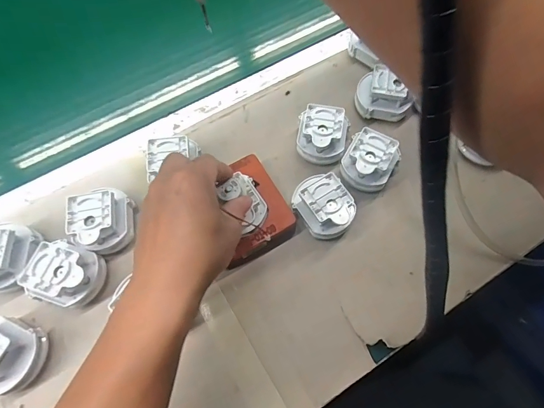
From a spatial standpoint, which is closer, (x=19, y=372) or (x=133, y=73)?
(x=19, y=372)

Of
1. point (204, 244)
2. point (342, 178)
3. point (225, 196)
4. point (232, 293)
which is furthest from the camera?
point (342, 178)

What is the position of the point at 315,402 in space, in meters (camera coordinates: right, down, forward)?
(0.042, 0.191, 0.343)

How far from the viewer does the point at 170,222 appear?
0.26m

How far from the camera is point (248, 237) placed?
38.5 cm

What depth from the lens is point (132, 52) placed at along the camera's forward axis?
108.5 centimetres

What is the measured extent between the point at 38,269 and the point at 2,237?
5.5 centimetres

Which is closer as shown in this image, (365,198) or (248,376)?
(248,376)

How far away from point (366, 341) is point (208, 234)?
0.679ft

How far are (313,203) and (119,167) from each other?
0.25 meters

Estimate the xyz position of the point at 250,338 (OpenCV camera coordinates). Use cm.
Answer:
(-2.2, 13.8, 37.0)

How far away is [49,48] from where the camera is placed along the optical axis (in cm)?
98.1

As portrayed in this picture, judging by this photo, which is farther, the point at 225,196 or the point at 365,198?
the point at 365,198

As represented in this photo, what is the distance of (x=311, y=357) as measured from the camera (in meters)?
0.36

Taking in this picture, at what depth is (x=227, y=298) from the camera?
384 millimetres

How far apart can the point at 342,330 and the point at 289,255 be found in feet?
0.32

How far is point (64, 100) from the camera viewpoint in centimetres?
107.4

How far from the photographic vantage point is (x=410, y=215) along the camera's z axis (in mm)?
410

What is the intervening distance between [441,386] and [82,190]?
1.590 ft

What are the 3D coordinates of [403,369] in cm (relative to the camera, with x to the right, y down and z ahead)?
(15.7, 19.7, 41.6)

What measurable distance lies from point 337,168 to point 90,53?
92.4 centimetres

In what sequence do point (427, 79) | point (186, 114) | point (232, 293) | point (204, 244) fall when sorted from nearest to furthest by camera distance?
point (427, 79) < point (204, 244) < point (232, 293) < point (186, 114)

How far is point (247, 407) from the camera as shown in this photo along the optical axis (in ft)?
1.15
